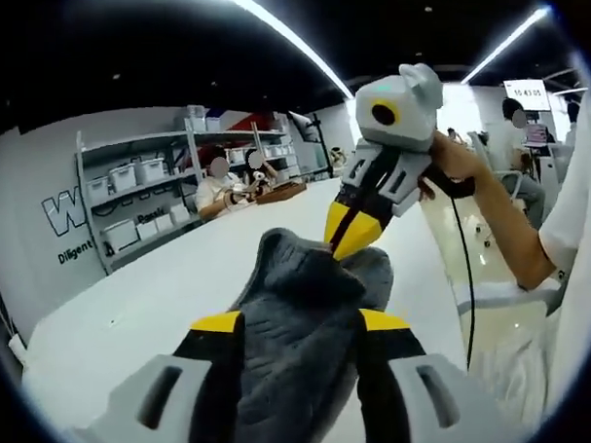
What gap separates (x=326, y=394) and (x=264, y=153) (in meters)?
4.07

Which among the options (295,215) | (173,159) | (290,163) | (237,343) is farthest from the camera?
(290,163)

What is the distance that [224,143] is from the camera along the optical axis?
11.578 feet

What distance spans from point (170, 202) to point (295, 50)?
10.351ft

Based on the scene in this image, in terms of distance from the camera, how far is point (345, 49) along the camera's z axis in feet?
9.06

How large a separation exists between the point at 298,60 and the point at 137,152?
3089mm

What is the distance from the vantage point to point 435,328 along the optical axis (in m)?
0.16

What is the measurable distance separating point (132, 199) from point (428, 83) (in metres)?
3.00

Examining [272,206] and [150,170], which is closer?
[272,206]

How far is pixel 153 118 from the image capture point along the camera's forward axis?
7.566ft

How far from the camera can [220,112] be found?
3680 millimetres

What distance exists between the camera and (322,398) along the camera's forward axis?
0.12 meters

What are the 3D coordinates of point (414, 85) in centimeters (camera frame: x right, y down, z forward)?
(10.1, -11.6, 12.4)

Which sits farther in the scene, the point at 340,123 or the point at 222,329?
the point at 340,123

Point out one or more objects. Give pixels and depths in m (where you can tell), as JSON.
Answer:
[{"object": "rounded hump", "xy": [298, 258]}, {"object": "worktop", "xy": [166, 281], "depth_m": 0.462}]

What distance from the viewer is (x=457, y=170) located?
16.7cm

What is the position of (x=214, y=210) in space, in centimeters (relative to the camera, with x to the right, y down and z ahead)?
(-61.3, -8.2, 147.7)

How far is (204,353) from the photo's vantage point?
6.0 cm
